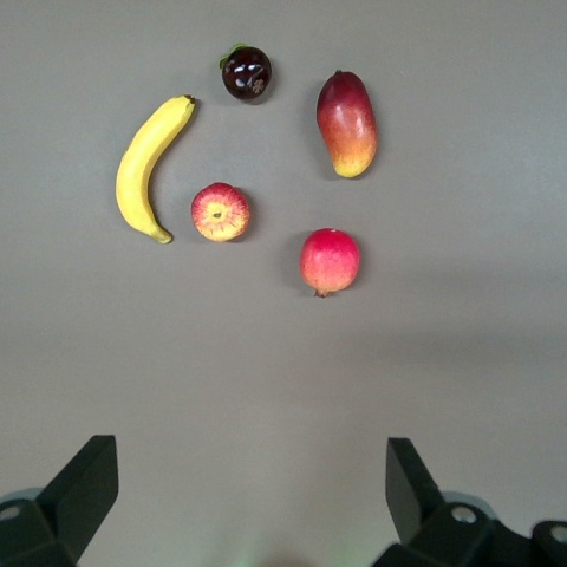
**Question:** If the banana were pushed directly away from the centre of the photo, which way would it move in the image, left or right?
**Answer:** Left.

**Question:** Measuring x from the photo's centre, increasing to the left, is the banana's horizontal error positive or negative?
**Answer:** Positive.

